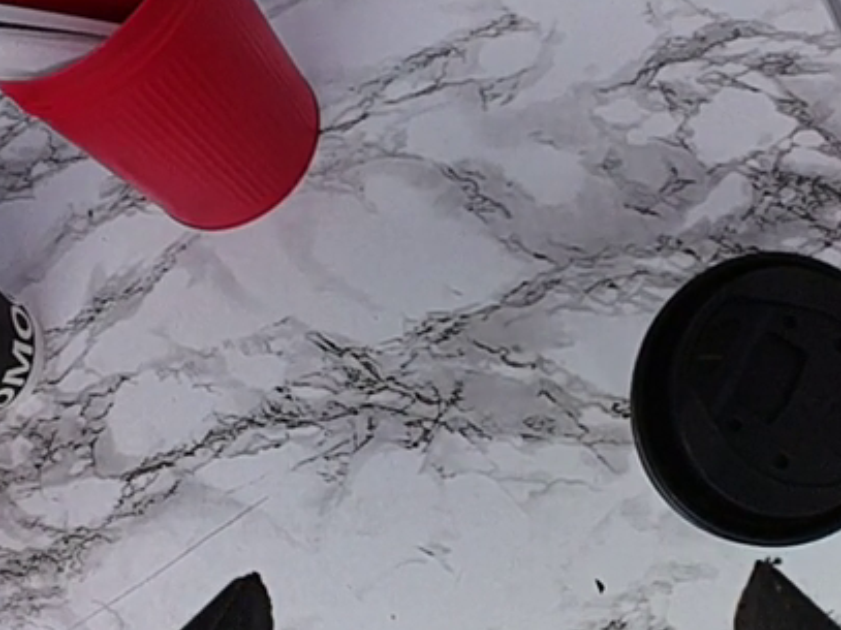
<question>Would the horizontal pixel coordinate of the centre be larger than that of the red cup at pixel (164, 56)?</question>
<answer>Yes.</answer>
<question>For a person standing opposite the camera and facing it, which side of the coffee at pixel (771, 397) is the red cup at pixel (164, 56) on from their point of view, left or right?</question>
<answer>Right.</answer>
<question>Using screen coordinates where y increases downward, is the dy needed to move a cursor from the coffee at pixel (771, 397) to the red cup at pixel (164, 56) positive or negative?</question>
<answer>Negative.</answer>
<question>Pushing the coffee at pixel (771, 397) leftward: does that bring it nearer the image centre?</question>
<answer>Yes.</answer>
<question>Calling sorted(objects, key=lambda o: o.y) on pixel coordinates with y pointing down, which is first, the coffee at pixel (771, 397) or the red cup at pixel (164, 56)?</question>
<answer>The red cup.</answer>
